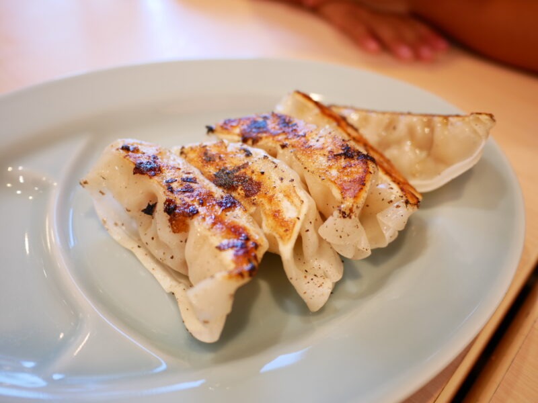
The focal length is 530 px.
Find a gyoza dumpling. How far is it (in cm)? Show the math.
Location: (177, 230)
Opposite edges: (107, 147), (232, 300)
Apparent size = √((232 − 107)² + (300 − 147)²) = 198 px
Actual size ≈ 7.5 cm
Depth = focal length × actual size / apparent size = 530 × 7.5 / 198 = 20.1 cm
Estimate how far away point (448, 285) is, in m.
0.196
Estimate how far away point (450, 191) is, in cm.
24.1
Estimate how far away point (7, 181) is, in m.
0.243
